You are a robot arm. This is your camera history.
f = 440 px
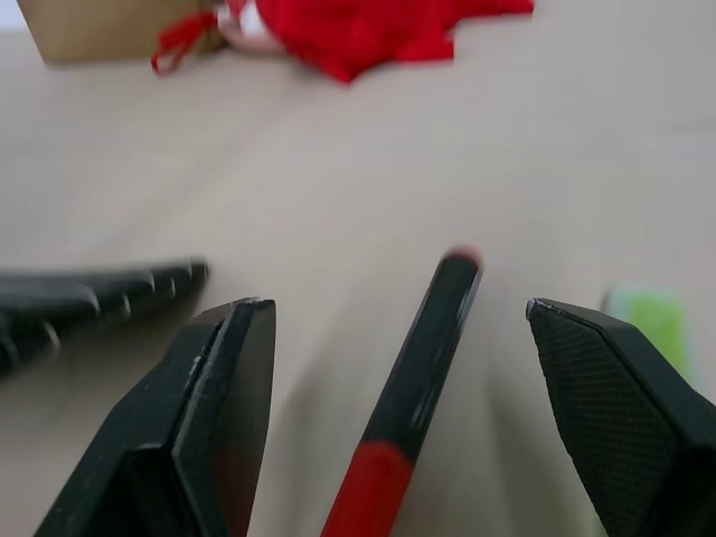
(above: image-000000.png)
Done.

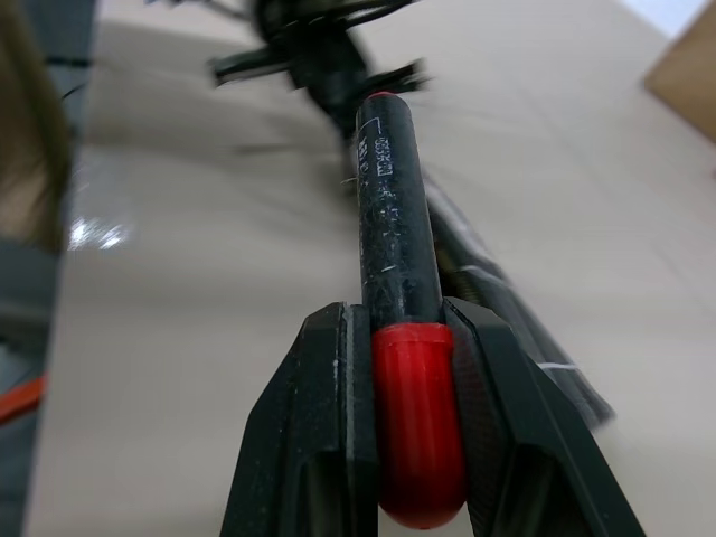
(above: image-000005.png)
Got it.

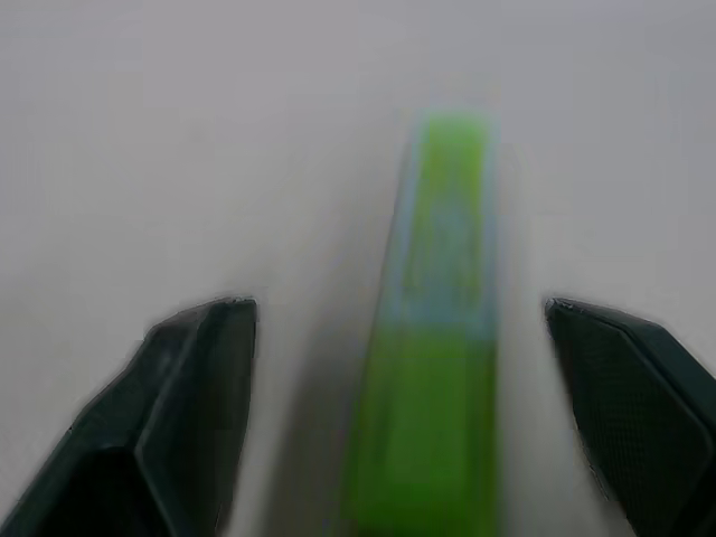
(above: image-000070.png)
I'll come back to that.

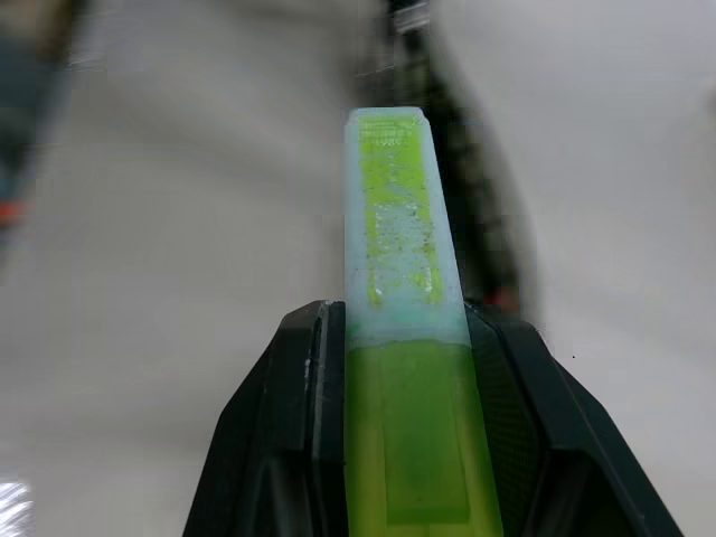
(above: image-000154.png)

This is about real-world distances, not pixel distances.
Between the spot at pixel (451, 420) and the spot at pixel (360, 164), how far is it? around 7 centimeters
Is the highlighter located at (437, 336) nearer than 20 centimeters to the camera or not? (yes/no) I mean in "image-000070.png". yes
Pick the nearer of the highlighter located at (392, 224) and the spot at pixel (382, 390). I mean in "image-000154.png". the spot at pixel (382, 390)
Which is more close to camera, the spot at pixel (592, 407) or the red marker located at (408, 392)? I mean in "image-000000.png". the spot at pixel (592, 407)
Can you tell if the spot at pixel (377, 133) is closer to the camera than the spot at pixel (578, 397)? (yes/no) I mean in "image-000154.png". no
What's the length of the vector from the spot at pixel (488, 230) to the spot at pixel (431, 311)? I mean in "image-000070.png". around 3 centimeters
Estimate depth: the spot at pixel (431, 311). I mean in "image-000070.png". around 9 centimeters
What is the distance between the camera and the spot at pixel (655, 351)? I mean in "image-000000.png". around 7 centimeters
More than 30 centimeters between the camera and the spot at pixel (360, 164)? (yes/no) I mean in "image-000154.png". no
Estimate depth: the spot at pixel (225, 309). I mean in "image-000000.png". around 8 centimeters
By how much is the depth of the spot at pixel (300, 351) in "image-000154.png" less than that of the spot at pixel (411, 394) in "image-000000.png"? 5 centimeters
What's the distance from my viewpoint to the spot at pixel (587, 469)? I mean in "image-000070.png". around 8 centimeters
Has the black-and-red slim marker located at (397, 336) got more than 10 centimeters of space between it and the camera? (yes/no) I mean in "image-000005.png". no
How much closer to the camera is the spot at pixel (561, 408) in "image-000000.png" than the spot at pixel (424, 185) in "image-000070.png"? 3 centimeters
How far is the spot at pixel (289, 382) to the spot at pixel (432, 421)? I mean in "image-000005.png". around 2 centimeters
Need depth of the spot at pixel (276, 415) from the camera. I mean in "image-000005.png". around 6 centimeters
